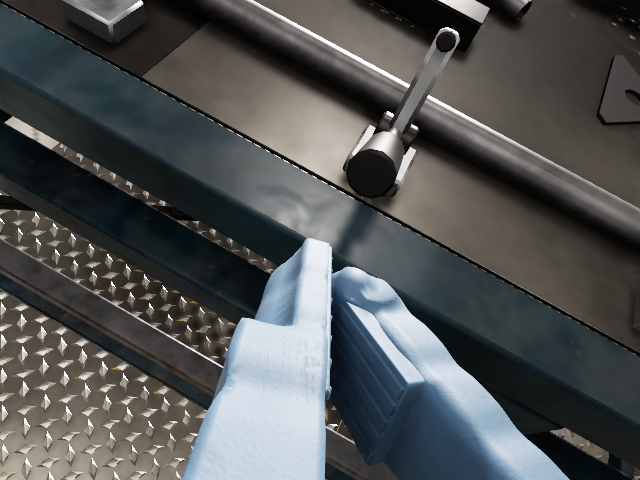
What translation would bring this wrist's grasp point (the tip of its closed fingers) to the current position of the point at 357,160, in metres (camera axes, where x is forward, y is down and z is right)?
(0.016, -0.046, 0.014)

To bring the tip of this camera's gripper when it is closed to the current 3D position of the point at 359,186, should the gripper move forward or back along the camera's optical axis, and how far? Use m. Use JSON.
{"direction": "forward", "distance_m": 0.020}

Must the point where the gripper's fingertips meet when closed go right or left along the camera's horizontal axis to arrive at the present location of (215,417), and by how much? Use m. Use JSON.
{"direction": "left", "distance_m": 0.017}

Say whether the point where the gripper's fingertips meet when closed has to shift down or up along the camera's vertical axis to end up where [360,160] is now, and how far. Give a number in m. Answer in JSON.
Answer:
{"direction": "up", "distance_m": 0.046}

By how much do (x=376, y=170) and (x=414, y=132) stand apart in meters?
0.109

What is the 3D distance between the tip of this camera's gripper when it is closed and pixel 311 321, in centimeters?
5.0

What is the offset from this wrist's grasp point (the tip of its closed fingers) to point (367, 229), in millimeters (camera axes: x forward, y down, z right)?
(124, -22, 30)

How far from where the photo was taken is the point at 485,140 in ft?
1.006

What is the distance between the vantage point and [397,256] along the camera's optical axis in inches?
10.62

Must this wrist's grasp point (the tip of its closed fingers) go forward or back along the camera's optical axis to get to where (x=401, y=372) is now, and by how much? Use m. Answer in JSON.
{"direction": "back", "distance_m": 0.053}

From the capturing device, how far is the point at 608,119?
390mm

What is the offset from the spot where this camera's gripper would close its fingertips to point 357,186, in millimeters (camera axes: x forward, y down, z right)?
(20, -37, 14)

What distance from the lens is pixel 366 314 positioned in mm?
115

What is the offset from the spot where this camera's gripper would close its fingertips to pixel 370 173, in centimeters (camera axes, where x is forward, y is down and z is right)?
(1.7, -4.1, 1.9)

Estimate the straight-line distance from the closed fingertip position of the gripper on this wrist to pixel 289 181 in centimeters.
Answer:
14.1

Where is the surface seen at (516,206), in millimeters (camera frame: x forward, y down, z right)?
(315, -25, 145)

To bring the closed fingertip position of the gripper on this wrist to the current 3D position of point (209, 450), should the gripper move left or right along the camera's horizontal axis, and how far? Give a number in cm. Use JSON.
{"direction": "left", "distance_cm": 1.6}

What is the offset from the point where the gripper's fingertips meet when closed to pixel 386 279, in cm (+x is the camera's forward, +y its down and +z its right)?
(11.0, 0.8, 4.0)
